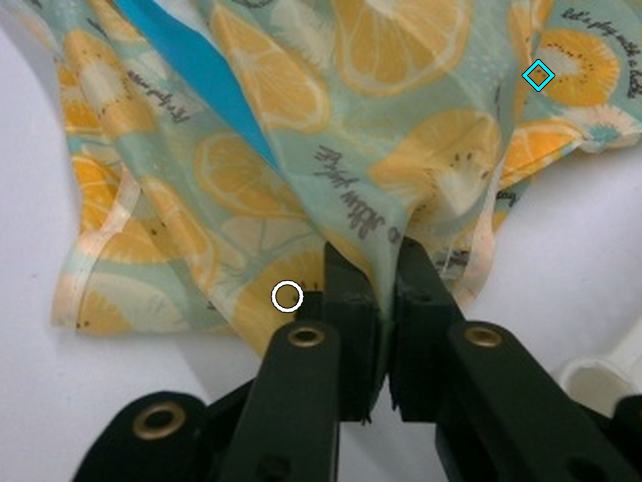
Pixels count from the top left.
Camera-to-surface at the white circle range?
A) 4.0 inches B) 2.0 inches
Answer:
A
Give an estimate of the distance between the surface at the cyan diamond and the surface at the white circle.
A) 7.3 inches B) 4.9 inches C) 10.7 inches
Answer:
B
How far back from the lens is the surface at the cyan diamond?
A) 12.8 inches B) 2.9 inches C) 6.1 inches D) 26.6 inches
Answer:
C
